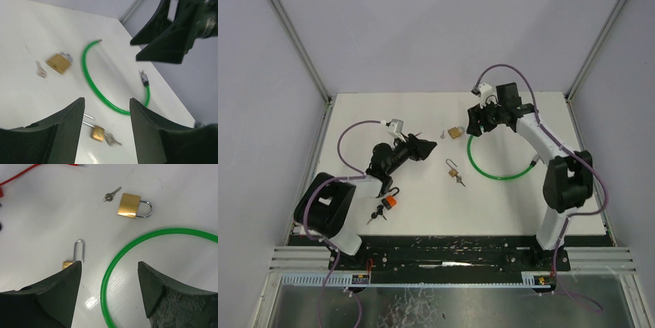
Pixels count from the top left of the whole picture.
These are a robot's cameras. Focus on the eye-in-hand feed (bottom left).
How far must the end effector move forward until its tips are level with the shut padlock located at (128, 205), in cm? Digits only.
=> 16.6
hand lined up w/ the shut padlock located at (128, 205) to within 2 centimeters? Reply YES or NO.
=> NO.
